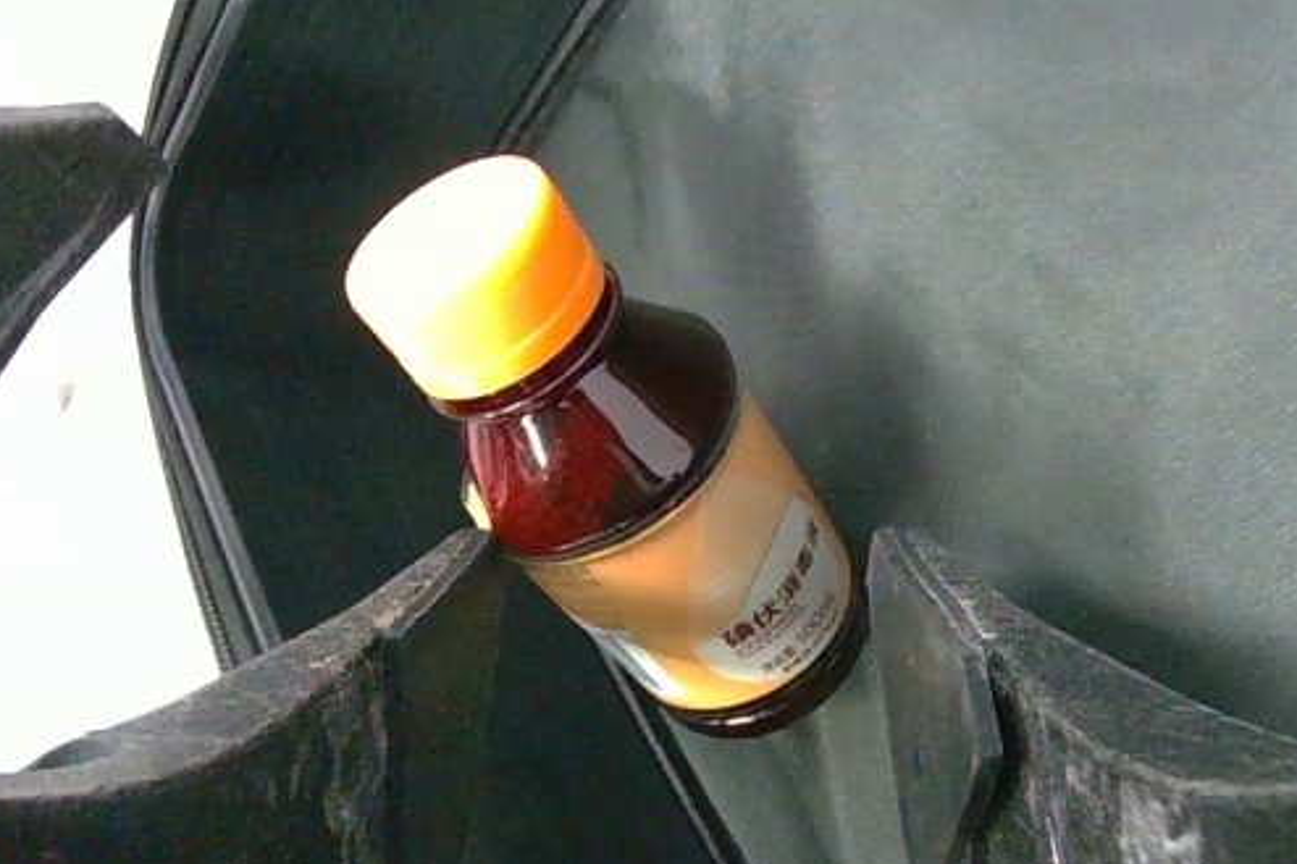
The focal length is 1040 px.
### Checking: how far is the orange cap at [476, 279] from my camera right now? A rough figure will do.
approx. 117 mm

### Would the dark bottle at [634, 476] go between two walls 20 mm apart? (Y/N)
N

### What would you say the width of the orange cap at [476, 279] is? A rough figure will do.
approx. 27 mm

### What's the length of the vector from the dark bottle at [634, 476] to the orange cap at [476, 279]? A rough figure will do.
approx. 33 mm

